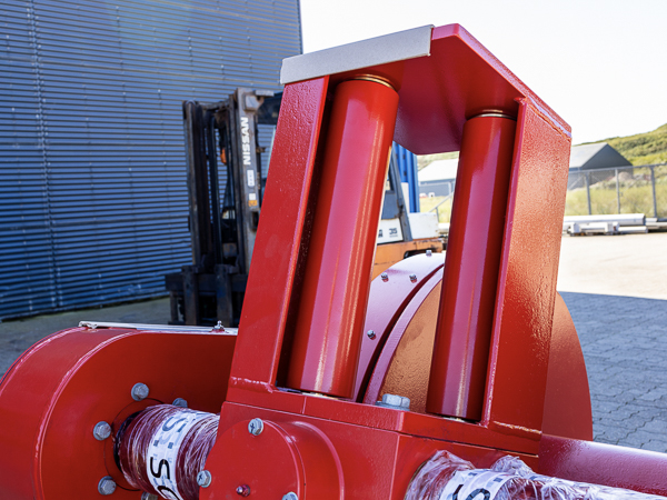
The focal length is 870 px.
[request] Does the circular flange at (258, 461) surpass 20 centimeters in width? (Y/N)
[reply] N
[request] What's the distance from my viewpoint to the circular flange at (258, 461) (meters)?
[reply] Somewhere near 1.270 meters.
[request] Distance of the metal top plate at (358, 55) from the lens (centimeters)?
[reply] It's 136.9 centimeters away.
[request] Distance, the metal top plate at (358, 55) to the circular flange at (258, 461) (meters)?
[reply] approx 0.644 meters
